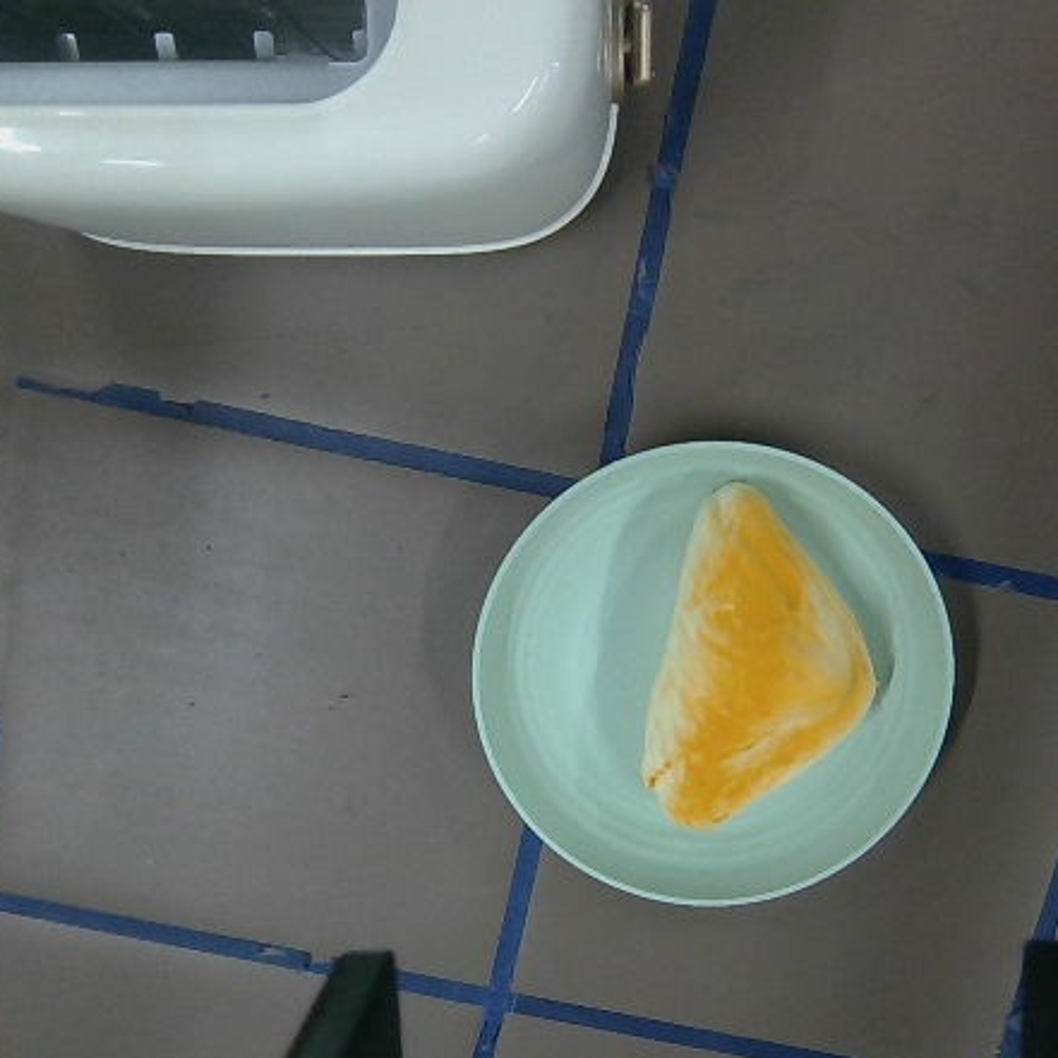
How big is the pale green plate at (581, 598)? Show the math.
Real size ≈ 19.5 cm
Edges: (473, 672), (951, 672)
Apparent size = 951 − 473 = 478 px
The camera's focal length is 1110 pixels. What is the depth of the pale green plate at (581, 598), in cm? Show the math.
Distance = focal length × real size / apparent size = 1110 × 19.5 / 478 = 45.3 cm
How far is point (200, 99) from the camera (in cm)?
28.7
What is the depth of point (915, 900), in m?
0.49
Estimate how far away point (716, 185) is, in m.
0.44
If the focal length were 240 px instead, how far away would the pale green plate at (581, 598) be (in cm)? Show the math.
Distance = focal length × real size / apparent size = 240 × 19.5 / 478 = 9.8 cm
